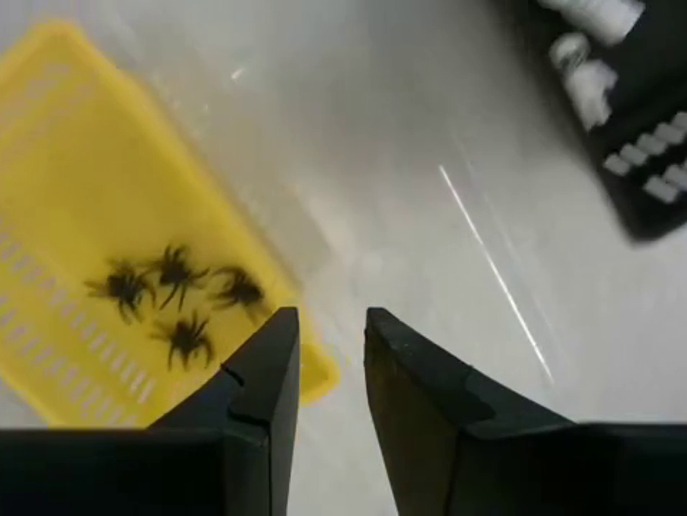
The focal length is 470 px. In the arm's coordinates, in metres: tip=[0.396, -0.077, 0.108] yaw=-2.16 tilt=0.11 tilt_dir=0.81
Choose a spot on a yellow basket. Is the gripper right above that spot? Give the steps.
Yellow basket: at (49, 184)
Where the gripper would land: (347, 218)
Error right in the picture ≈ -0.132 m
Error up in the picture ≈ 0.015 m
Picture right, in the arm's axes = (cos(yaw), sin(yaw)) = (cos(-2.16), sin(-2.16)) = (-0.556, -0.831)
Picture up, in the arm's axes = (-sin(yaw), cos(yaw)) = (0.831, -0.556)
Move = error right · picture right + error up · picture up = -0.132 · (-0.556, -0.831) + 0.015 · (0.831, -0.556) = (0.086, 0.101) m
New position = tip + move = (0.396, -0.077) + (0.086, 0.101) = (0.482, 0.024) m
Length of the move = √(0.086² + 0.101²) = 0.133 m
Lined up (within 0.02 m)? 0.133 ≥ 0.02, so no
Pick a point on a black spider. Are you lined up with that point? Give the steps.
Black spider: at (186, 337)
Where the gripper would land: (347, 218)
Error right in the picture ≈ -0.076 m
Error up in the picture ≈ -0.061 m
Picture right, in the arm's axes = (cos(yaw), sin(yaw)) = (cos(-2.16), sin(-2.16)) = (-0.556, -0.831)
Picture up, in the arm's axes = (-sin(yaw), cos(yaw)) = (0.831, -0.556)
Move = error right · picture right + error up · picture up = -0.076 · (-0.556, -0.831) + (-0.061) · (0.831, -0.556) = (-0.008, 0.097) m
New position = tip + move = (0.396, -0.077) + (-0.008, 0.097) = (0.388, 0.020) m
Length of the move = √((-0.008)² + 0.097²) = 0.097 m
Lined up (within 0.02 m)? 0.097 ≥ 0.02, so no
